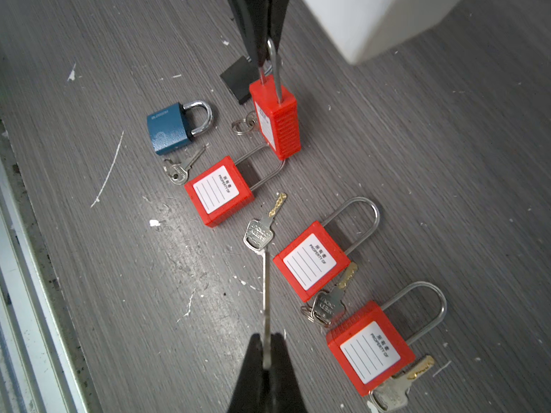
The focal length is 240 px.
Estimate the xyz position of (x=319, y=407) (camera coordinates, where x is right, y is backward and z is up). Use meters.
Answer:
(0.033, -0.184, -0.144)

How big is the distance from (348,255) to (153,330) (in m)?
0.181

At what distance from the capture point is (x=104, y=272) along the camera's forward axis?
225 millimetres

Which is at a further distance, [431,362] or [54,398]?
[54,398]

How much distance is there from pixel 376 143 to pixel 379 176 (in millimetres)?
26

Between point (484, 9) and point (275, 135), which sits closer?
point (275, 135)

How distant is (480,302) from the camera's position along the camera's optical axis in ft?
0.587

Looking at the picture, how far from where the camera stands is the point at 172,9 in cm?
25.1

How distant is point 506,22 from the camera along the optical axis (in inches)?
7.92

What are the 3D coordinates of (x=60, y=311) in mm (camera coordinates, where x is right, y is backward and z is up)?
(-214, -231, -98)

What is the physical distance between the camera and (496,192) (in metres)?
0.187

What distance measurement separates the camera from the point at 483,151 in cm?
19.2

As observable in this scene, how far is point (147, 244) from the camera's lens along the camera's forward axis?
0.729ft

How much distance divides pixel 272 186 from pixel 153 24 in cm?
21.2

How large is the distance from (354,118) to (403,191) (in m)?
0.069

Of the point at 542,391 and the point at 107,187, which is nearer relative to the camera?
the point at 542,391

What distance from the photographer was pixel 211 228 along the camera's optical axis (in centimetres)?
21.5

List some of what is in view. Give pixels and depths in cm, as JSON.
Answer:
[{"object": "blue lock", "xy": [170, 128], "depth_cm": 21.7}, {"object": "table", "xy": [495, 178], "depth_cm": 18.8}, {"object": "small key", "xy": [180, 169], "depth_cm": 22.4}, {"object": "black lock", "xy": [235, 83], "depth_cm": 21.7}, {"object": "loose key", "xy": [259, 229], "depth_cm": 20.6}]
